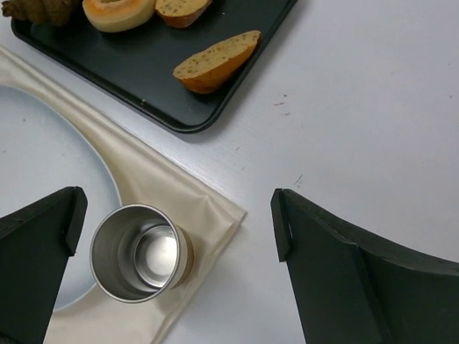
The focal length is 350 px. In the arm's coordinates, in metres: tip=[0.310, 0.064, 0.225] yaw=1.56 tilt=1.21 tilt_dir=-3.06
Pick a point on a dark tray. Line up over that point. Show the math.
Dark tray: pixel (131, 64)
Where the gripper would land: (230, 237)
Offset right in the image ≈ -0.118 m
Offset up in the image ≈ 0.212 m
Image right, in the arm's axes = (cos(yaw), sin(yaw)) = (cos(1.56), sin(1.56)) = (0.011, 1.000)
Image up, in the arm's axes = (-sin(yaw), cos(yaw)) = (-1.000, 0.011)
Move = offset right * image right + offset up * image up = -0.118 * (0.011, 1.000) + 0.212 * (-1.000, 0.011) = (-0.213, -0.116) m
Goal = tip + move = (0.310, 0.064) + (-0.213, -0.116) = (0.097, -0.052) m
Distance to move = sqrt((-0.213)^2 + (-0.116)^2) = 0.243 m
Already lined up (within 0.02 m)? 0.243 >= 0.02, so no
